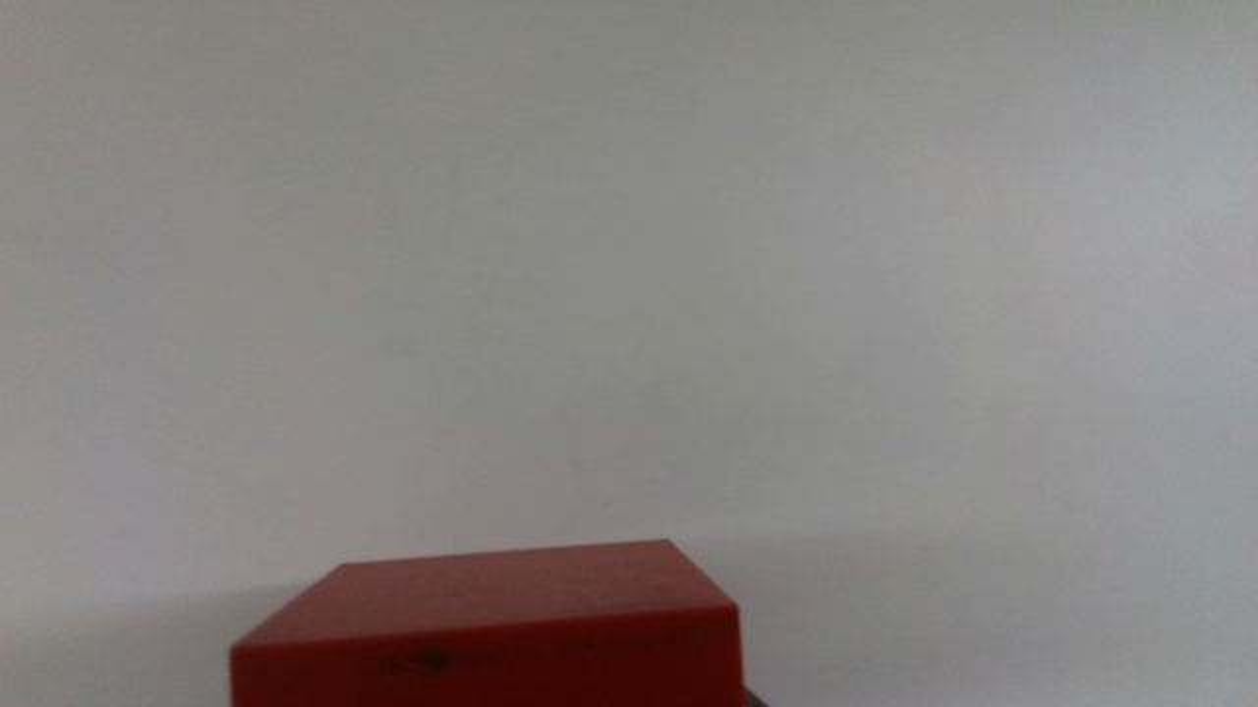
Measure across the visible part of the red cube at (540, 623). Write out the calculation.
Physical span ≈ 6.2 cm
Edges: (262, 623), (740, 623)
Span in pixels = 740 - 262 = 478 px
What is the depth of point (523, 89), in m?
0.159
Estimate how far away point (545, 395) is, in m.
0.165
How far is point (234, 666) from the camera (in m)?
0.100
